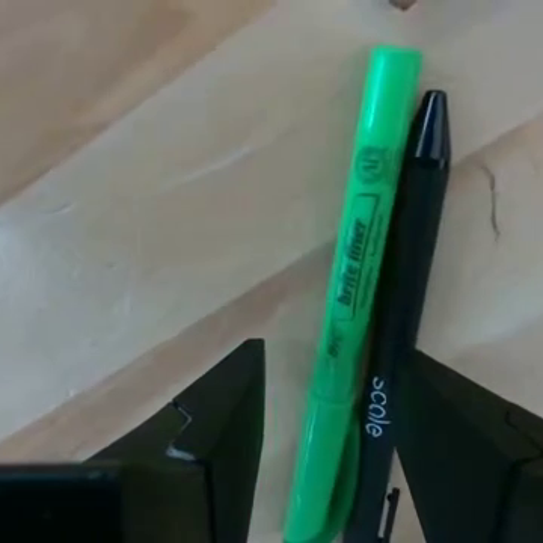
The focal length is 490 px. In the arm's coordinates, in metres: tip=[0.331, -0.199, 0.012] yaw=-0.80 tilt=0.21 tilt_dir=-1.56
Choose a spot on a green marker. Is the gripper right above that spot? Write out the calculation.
Green marker: at (326, 468)
Spot straight below the gripper: (326, 361)
Offset right in the picture ≈ 0.000 m
Offset up in the picture ≈ -0.028 m
Picture right, in the arm's axes = (cos(yaw), sin(yaw)) = (cos(-0.80), sin(-0.80)) = (0.697, -0.717)
Picture up, in the arm's axes = (-sin(yaw), cos(yaw)) = (0.717, 0.697)
Move = offset right × picture right + offset up × picture up = 0.000 × (0.697, -0.717) + (-0.028) × (0.717, 0.697) = (-0.020, -0.020) m
Goal = tip + move = (0.331, -0.199) + (-0.020, -0.020) = (0.311, -0.219) m
Distance to move = √((-0.020)² + (-0.020)²) = 0.028 m
Lined up (within 0.02 m)? 0.028 ≥ 0.02, so no
